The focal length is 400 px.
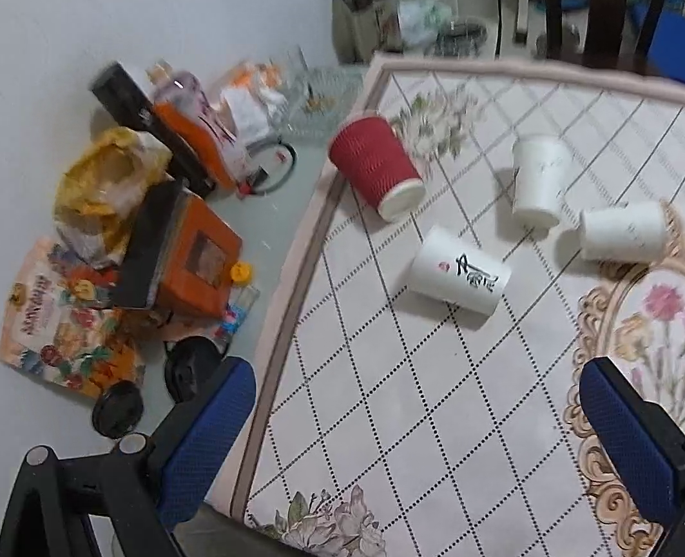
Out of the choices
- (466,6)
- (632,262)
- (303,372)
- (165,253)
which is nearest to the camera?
(632,262)

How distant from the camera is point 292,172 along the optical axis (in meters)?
0.554

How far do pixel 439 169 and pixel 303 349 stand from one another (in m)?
0.272

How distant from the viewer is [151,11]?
0.448 meters

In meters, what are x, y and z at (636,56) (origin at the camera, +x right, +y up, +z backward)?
(0.891, 0.691, -0.834)

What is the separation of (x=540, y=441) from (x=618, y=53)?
1.156 m

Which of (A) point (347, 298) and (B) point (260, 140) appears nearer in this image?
(A) point (347, 298)

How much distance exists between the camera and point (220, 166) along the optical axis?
0.529m

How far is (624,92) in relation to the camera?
426mm

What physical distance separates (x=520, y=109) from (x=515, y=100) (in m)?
0.021

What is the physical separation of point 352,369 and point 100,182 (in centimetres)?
37.8

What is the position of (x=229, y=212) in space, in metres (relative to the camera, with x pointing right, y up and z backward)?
(-0.169, 0.093, -0.562)

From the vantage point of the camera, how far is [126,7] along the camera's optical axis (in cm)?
40.7

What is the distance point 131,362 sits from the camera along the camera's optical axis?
481mm

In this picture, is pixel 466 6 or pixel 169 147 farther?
pixel 466 6

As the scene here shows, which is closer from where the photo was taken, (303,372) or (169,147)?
(303,372)

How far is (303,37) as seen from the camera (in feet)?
2.717

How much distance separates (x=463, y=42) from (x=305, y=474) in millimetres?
1142

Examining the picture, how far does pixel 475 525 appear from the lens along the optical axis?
0.309 metres

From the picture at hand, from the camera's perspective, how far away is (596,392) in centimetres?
9.6

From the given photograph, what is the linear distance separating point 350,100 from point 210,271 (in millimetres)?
330

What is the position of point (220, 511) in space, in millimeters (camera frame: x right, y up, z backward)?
(-152, -268, -388)

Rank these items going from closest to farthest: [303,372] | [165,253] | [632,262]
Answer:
1. [632,262]
2. [165,253]
3. [303,372]
